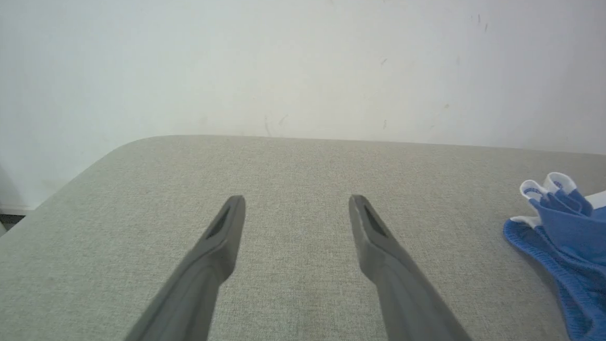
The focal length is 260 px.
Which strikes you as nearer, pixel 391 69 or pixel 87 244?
pixel 87 244

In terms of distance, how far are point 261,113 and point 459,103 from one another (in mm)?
430

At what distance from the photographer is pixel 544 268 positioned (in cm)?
20.9

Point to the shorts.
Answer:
[590,245]

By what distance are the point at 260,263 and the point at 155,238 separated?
11.3cm

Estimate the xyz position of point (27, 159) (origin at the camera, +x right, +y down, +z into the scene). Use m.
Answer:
(-0.736, -0.029, 0.660)

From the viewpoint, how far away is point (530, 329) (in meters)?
0.17

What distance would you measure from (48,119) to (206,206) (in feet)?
2.00

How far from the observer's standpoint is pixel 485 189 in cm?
30.3

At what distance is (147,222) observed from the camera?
27.2 centimetres

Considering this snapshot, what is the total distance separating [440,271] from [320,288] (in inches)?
4.04

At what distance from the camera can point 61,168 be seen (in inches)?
26.41

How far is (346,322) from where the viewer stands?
0.584 ft

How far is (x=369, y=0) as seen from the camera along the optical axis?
17.87 inches

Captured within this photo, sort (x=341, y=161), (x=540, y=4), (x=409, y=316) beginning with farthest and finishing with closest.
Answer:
(x=540, y=4) → (x=341, y=161) → (x=409, y=316)

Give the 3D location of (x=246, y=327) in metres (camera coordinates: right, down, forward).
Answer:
(-0.040, 0.111, 0.182)

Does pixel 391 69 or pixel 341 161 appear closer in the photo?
pixel 341 161

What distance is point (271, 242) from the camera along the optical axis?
0.24 metres
